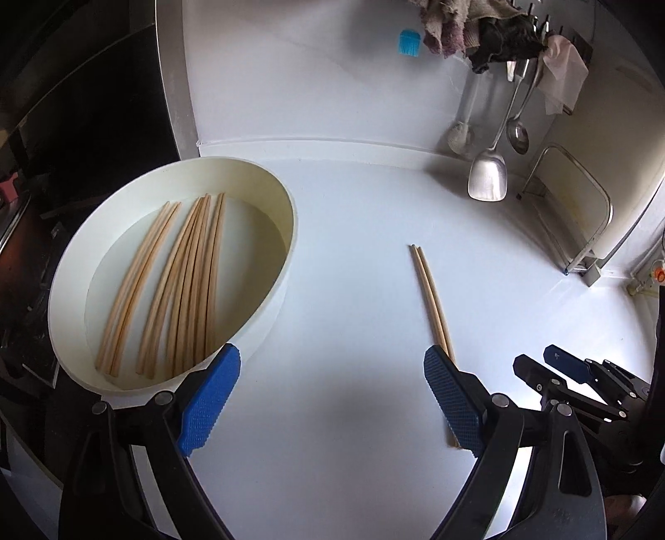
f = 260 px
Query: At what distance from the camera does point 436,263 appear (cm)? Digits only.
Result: 30.1
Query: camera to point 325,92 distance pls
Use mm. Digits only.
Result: 334
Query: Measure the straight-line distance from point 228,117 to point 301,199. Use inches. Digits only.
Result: 8.5
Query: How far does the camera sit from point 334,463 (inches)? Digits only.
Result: 6.6
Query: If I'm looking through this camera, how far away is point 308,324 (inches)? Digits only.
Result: 9.6
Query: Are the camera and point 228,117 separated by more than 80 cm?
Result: no
